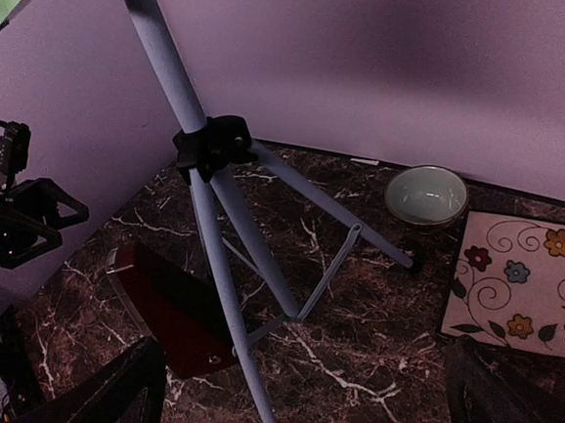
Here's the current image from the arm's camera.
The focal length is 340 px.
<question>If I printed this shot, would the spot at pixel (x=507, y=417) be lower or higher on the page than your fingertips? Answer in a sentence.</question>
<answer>The spot at pixel (x=507, y=417) is lower in the shot.</answer>
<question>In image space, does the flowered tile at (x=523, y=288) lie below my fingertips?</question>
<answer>No.</answer>
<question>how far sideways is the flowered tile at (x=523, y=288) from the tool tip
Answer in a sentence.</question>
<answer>The side offset from the fingertips to the flowered tile at (x=523, y=288) works out to 0.277m right.</answer>
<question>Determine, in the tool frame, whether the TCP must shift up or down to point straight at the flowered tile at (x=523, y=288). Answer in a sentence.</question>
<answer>In the gripper frame, pointing straight at the flowered tile at (x=523, y=288) requires the gripper to move down.</answer>
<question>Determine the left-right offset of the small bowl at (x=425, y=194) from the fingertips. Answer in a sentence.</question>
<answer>The lateral move that lines the hand up with the small bowl at (x=425, y=194) is 0.182m right.</answer>
